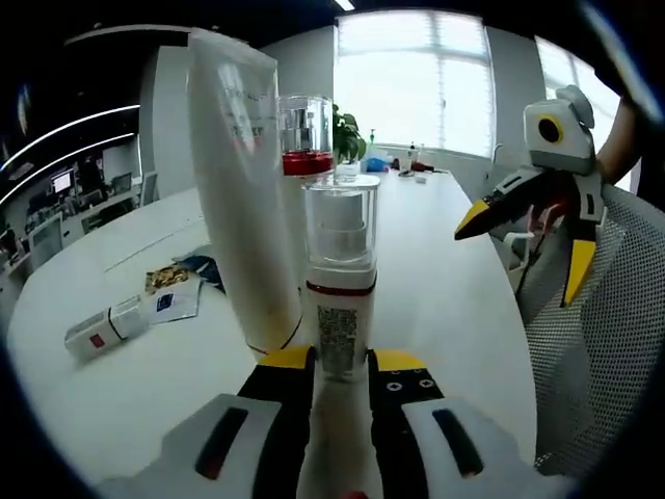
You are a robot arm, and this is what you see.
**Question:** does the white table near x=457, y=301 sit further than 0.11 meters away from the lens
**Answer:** Yep.

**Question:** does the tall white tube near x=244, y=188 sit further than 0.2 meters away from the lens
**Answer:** Nope.

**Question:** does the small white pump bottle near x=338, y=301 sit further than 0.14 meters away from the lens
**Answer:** Nope.

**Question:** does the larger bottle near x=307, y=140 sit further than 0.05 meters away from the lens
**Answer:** Yep.

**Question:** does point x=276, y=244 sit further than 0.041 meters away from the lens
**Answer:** Yep.

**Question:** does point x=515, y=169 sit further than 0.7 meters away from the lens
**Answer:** Yep.

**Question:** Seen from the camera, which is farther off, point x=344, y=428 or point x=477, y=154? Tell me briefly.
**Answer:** Probably point x=477, y=154.

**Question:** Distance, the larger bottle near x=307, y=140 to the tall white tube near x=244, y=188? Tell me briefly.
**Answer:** ~0.062 meters

